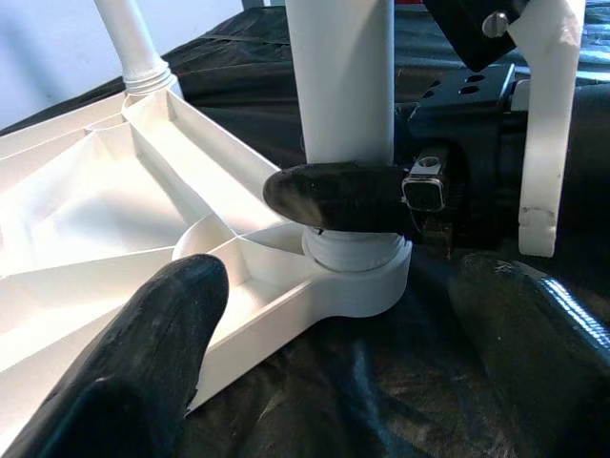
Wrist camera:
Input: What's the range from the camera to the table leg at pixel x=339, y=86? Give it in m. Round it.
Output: 0.13 meters.
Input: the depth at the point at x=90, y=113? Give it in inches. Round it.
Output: Somewhere near 14 inches.
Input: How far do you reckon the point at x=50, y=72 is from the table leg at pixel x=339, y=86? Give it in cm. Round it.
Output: I'd say 48 centimeters.
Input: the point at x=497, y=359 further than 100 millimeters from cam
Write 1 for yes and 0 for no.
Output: 0
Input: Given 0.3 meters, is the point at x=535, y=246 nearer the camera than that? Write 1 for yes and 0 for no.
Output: 1
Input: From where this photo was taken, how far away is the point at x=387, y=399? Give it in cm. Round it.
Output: That's 16 centimeters.
